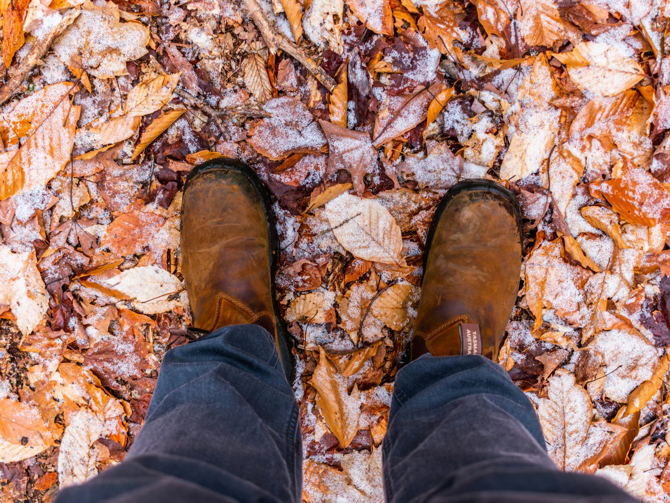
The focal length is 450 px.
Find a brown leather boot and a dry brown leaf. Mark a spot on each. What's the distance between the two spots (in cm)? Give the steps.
Brown leather boot: at (231, 250), depth: about 46.4 cm
Dry brown leaf: at (565, 418), depth: about 47.8 cm
Gap in the image plane: about 39.5 cm
Depth gap = 47.8 - 46.4 = 1.4 cm
Total distance = sqrt(gap in the image plane^2 + depth gap^2) = sqrt(39.5^2 + 1.4^2) = 39.5 cm
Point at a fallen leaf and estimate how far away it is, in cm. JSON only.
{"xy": [335, 400], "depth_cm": 47.6}
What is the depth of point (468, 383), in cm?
35.9
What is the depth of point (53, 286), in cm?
47.2
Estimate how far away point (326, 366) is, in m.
0.478
